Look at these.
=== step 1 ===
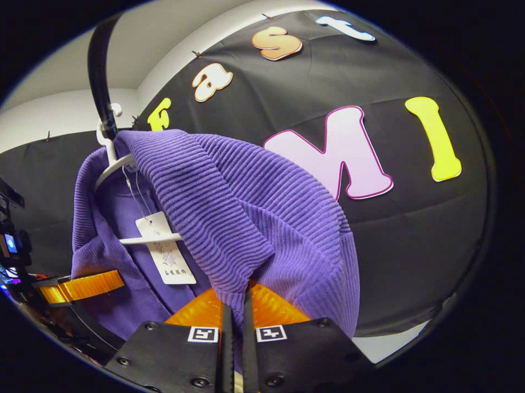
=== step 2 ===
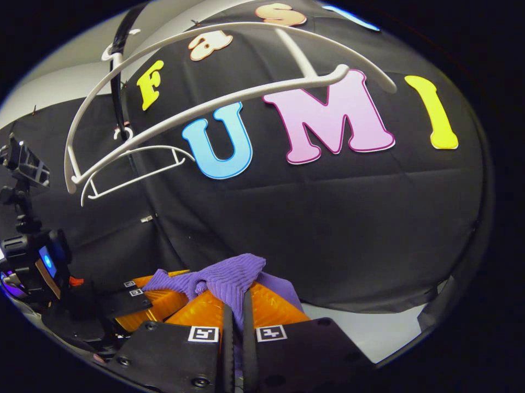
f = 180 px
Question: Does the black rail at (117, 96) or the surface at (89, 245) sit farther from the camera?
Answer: the surface at (89, 245)

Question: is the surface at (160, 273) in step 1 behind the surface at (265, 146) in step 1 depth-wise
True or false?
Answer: false

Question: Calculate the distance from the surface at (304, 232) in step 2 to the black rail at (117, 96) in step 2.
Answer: about 0.624 meters

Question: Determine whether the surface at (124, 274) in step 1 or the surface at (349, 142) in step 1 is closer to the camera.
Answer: the surface at (124, 274) in step 1

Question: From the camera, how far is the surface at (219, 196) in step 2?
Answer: about 0.644 meters

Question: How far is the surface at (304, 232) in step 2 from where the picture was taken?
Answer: about 0.540 meters

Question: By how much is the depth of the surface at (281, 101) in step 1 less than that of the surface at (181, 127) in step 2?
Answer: 0.138 meters

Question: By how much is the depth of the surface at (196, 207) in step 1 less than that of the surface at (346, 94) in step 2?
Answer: 0.257 meters

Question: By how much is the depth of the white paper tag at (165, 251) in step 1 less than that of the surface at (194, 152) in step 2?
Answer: 0.497 meters

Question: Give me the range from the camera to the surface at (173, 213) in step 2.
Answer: about 0.825 meters

